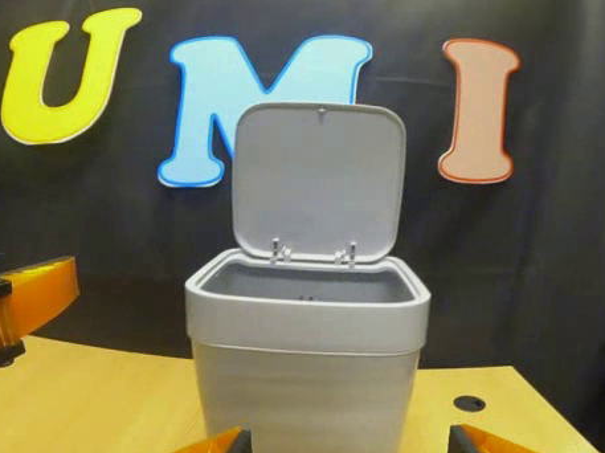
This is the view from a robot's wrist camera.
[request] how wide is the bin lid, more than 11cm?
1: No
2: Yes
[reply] 2
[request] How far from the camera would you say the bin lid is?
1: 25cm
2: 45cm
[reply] 2
